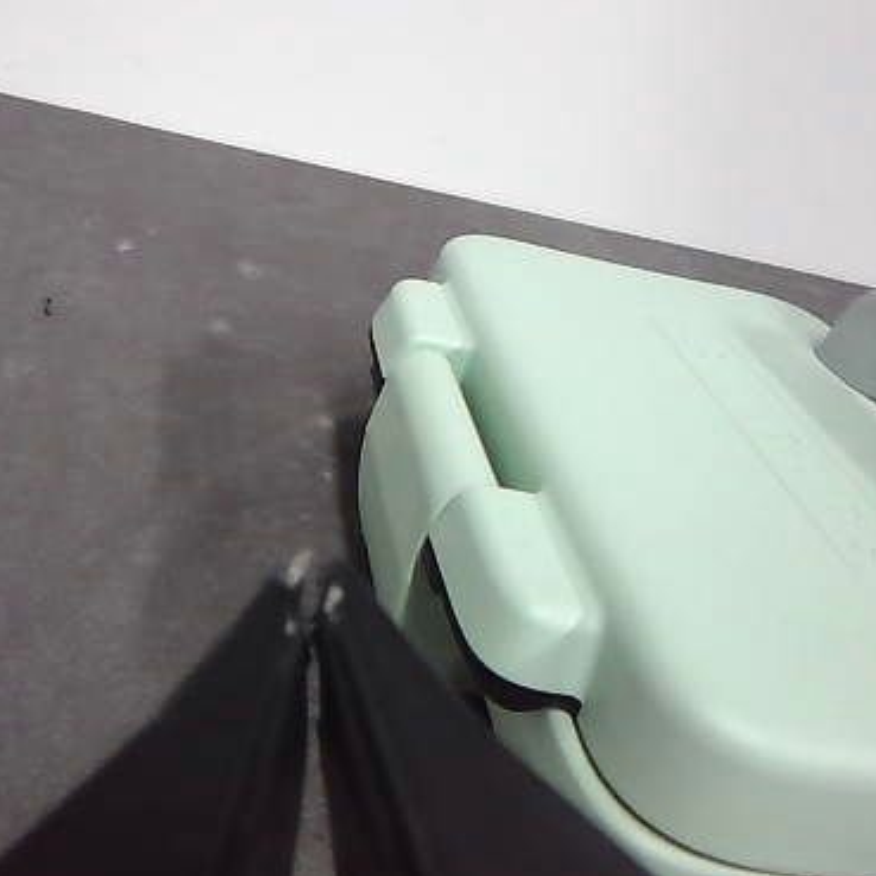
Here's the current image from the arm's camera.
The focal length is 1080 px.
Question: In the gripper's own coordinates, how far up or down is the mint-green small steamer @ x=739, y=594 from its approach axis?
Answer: Down by 6.8 centimeters

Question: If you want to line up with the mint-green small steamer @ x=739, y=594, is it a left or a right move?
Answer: Right

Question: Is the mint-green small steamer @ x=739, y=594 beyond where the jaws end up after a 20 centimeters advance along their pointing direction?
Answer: Nope

